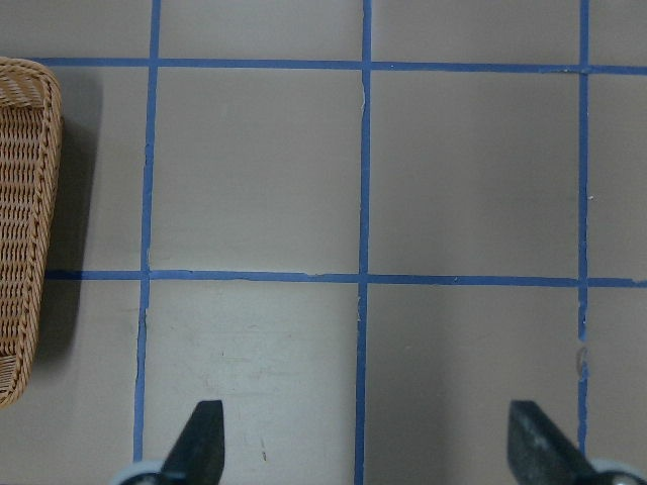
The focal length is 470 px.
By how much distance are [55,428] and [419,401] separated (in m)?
0.397

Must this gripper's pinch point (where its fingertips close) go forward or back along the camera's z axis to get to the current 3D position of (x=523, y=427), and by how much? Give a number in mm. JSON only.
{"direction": "back", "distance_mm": 26}

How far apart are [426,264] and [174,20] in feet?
1.290

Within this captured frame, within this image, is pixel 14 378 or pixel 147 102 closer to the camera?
pixel 14 378

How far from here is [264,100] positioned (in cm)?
52.4

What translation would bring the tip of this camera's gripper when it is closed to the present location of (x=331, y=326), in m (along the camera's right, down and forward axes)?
(-0.007, 0.033, 0.352)

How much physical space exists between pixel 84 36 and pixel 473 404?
1.954 ft

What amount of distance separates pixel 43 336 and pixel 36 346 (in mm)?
13

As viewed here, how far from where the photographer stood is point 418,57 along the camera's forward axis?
52.5cm

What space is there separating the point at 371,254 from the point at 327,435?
0.203m

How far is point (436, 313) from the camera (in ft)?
1.681

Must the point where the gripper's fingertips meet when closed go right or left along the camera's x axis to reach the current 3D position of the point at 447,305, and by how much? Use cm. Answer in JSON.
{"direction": "right", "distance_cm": 12.0}

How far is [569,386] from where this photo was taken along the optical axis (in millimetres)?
508

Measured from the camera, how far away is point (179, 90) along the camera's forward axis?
0.525 meters

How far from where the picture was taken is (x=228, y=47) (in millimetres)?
527

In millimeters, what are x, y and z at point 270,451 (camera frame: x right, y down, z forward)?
(-60, 224, 507)

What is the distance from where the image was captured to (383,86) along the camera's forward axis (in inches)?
20.62

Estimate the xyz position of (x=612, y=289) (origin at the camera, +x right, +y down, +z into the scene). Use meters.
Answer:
(0.313, 0.049, 0.512)

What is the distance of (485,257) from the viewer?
515 mm

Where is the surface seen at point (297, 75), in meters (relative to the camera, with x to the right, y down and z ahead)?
(-0.032, -0.190, 0.525)

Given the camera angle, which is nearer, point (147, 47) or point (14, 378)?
point (14, 378)

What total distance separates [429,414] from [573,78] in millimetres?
406

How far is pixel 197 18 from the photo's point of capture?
0.528 meters

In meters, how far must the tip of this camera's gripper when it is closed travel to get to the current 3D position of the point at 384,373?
0.363

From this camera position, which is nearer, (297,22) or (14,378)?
(14,378)
